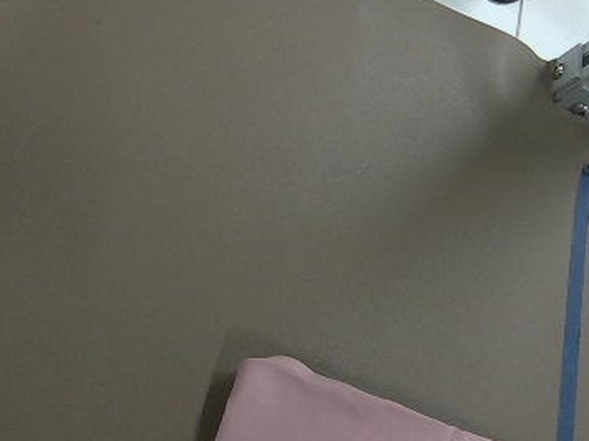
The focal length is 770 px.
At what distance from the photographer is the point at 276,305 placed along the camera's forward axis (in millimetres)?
338

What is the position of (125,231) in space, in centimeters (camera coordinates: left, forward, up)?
(7.0, 32.1, -0.4)

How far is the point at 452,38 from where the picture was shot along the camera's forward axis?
43.7cm

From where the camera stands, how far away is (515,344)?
385 millimetres

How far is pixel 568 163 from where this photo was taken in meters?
0.44

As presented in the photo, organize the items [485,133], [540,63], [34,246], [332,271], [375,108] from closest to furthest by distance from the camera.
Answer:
[34,246] < [332,271] < [375,108] < [485,133] < [540,63]

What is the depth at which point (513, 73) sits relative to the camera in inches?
17.61

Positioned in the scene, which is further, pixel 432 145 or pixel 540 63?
pixel 540 63

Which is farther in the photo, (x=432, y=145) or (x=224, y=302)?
(x=432, y=145)

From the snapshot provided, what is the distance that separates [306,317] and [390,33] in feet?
0.56

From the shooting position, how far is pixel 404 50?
1.373 feet

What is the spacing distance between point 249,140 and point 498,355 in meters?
0.16

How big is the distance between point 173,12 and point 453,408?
0.744 feet

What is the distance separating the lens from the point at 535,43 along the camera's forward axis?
627mm

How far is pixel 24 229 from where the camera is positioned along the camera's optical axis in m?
0.30

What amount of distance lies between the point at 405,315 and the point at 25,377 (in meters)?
0.17

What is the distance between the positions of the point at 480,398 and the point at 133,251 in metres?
0.17

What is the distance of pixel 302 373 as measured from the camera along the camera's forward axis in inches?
13.07

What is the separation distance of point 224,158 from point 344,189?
0.06 m

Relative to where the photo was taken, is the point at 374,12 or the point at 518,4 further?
the point at 518,4

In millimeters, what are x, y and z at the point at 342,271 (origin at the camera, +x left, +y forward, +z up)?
(-22, 358, -23)

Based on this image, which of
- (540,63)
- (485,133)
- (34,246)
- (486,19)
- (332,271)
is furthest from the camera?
(486,19)

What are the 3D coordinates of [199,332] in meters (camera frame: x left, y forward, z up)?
(0.039, 0.320, -0.045)
